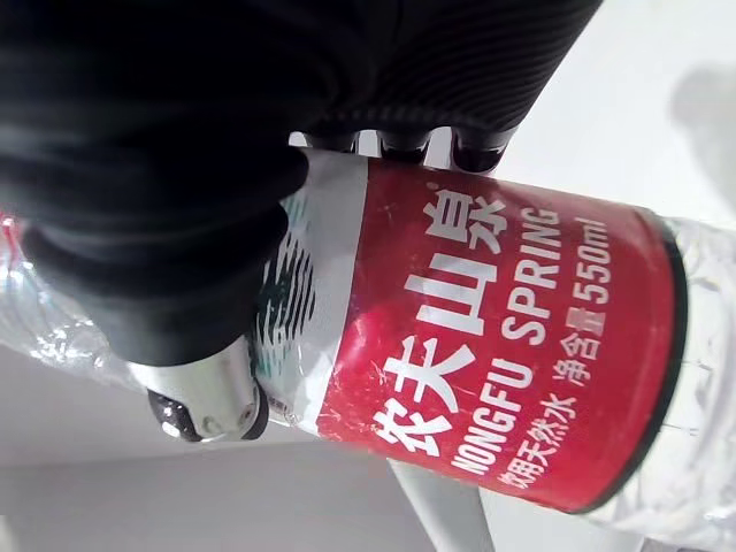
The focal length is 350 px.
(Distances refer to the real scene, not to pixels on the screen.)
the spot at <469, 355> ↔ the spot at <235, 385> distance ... 5.0 cm.
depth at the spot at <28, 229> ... 4.9 cm.
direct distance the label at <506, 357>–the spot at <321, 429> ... 5.0 cm.
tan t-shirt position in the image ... No tan t-shirt in view.
